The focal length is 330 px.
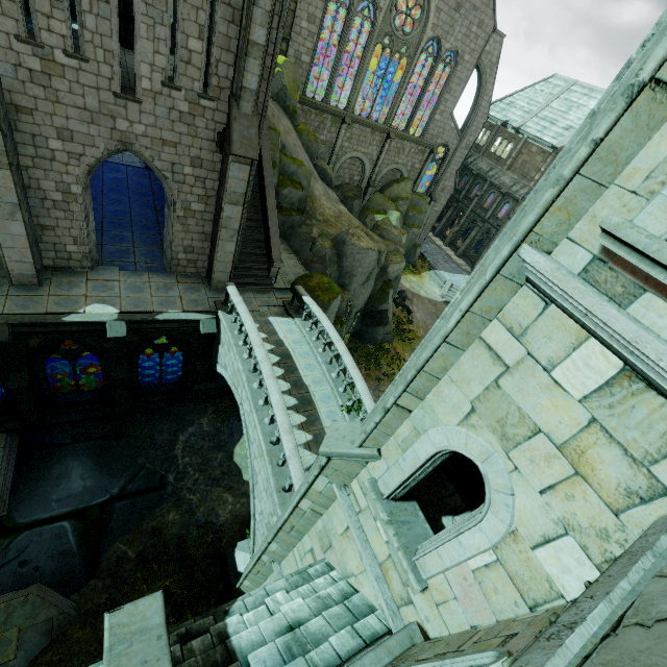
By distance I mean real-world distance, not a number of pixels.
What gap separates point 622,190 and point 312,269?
17.0m

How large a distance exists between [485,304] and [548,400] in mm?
1037

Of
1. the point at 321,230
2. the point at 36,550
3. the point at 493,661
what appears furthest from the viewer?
the point at 321,230

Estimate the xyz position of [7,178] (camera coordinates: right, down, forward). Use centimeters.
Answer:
(-933, -443, 955)

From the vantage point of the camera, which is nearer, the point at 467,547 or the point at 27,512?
the point at 467,547

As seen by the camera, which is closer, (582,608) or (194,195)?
(582,608)

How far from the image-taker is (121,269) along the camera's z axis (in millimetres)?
14031

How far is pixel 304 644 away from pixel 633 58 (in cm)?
729

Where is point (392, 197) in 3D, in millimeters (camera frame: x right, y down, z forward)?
(5920, -13674, 33531)

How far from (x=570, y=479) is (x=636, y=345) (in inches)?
50.8

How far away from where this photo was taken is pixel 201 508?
47.1 feet

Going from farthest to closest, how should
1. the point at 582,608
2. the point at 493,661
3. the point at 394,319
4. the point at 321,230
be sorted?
the point at 394,319 → the point at 321,230 → the point at 493,661 → the point at 582,608

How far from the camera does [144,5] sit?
898cm

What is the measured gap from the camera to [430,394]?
13.6ft

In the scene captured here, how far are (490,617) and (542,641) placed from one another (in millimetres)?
2860

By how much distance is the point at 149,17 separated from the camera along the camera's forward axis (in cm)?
916

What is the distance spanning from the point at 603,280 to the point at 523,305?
2.10 feet

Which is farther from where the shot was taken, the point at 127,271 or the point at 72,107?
the point at 127,271

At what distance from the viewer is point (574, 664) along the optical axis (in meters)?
1.25

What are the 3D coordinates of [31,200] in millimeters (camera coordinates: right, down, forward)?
(-9944, -4380, 10992)

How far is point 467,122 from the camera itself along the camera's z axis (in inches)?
1318

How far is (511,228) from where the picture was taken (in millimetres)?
3230

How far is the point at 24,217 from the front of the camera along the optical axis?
33.9 ft
